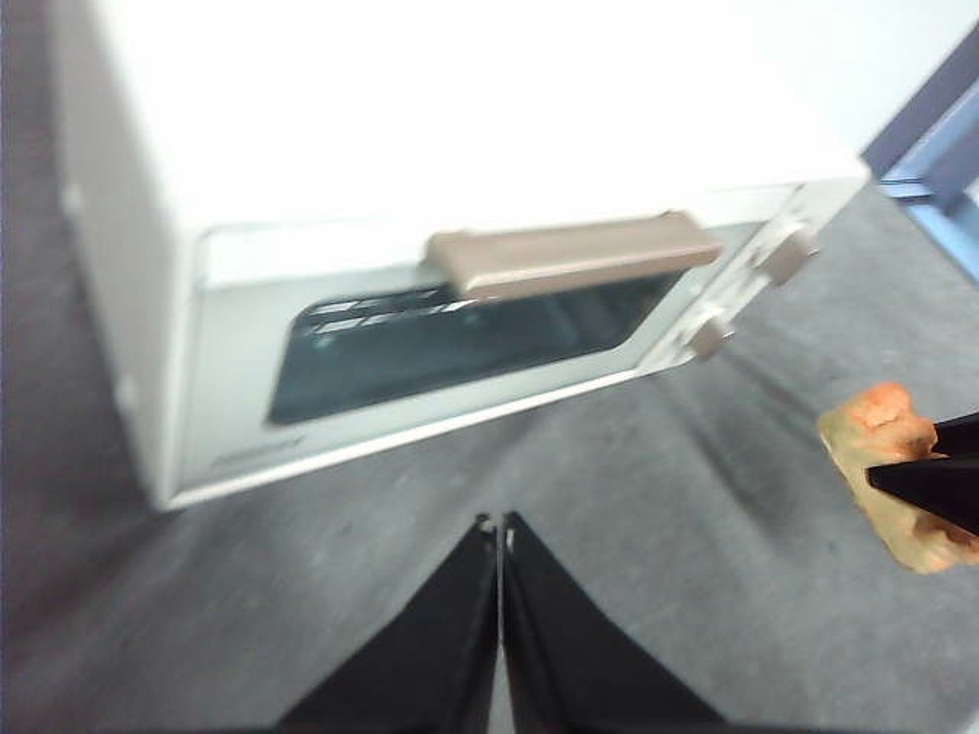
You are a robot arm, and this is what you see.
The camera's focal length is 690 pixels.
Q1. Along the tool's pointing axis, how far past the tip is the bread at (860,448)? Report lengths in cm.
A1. Looks like 23.1 cm.

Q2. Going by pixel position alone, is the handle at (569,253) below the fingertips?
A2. No.

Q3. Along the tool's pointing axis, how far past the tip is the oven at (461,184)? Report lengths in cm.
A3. Looks like 14.0 cm.

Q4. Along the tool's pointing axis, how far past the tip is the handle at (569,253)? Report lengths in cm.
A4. Looks like 15.2 cm.

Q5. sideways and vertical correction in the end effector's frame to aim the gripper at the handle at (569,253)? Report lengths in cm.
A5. To center the handle at (569,253) on the tool axis, the gripper moves 2.5 cm to the right and 2.1 cm up.

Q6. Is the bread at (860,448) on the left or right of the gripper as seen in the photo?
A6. Pretty sure it's right.

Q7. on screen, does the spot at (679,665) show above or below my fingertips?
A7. The spot at (679,665) appears below the fingertips in the picture.

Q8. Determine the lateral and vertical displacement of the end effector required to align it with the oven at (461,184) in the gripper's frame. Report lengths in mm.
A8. To center the oven at (461,184) on the tool axis, the gripper moves 15 mm to the left and 47 mm up.

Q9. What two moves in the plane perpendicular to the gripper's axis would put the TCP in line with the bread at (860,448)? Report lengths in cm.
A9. To line the gripper up with the bread at (860,448) in its own frame, it should move 19.2 cm to the right and 10.1 cm down.

